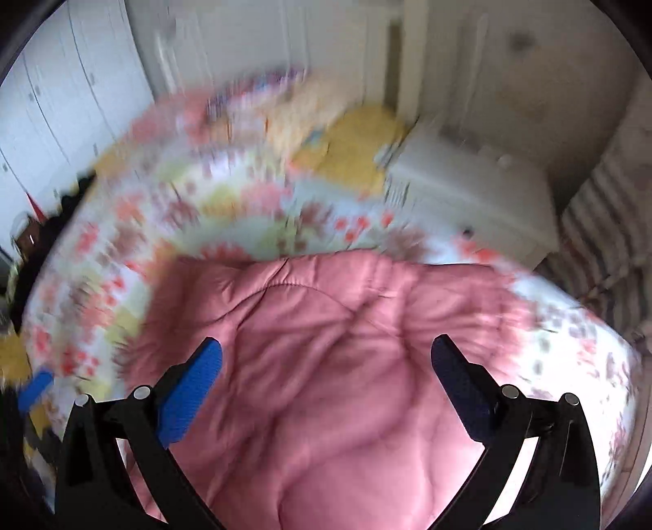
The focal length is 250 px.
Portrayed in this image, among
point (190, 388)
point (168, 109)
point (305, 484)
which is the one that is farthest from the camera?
point (168, 109)

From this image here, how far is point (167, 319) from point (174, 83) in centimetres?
163.1

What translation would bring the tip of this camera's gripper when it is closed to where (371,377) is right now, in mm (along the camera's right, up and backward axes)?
(34, -47, -51)

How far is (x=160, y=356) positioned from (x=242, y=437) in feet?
0.42

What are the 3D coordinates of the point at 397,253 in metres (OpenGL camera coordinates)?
(0.074, 0.017, -0.255)

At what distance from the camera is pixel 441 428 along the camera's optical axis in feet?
0.50

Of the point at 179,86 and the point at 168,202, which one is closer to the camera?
the point at 168,202

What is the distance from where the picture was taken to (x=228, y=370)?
181mm

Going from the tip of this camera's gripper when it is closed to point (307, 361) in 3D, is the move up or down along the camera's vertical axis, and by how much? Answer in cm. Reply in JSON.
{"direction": "down", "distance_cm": 3.5}

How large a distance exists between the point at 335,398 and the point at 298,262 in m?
0.12

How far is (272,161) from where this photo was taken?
0.36 metres

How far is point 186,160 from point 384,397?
1.313ft

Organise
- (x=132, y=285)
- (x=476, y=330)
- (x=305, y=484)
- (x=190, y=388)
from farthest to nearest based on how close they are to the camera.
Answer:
1. (x=132, y=285)
2. (x=476, y=330)
3. (x=305, y=484)
4. (x=190, y=388)

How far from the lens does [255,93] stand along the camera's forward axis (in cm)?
60.1

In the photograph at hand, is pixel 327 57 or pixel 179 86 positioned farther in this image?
pixel 179 86

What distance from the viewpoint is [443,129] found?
0.65m

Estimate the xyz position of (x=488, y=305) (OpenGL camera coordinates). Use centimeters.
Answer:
(15.2, -3.3, -20.1)

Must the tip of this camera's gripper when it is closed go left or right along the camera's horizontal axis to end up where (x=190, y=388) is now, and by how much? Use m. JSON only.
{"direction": "left", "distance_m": 0.051}

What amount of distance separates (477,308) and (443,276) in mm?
45

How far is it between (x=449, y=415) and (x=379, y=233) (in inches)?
7.68

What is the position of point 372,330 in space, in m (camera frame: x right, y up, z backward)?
(0.036, -0.049, -0.197)

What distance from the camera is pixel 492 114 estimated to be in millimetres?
555

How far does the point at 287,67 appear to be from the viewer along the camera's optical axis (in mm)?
720

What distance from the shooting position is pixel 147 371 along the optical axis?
7.87 inches

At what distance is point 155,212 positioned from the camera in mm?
288

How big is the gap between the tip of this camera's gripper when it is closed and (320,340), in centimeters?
6.9

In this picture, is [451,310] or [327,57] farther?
[327,57]
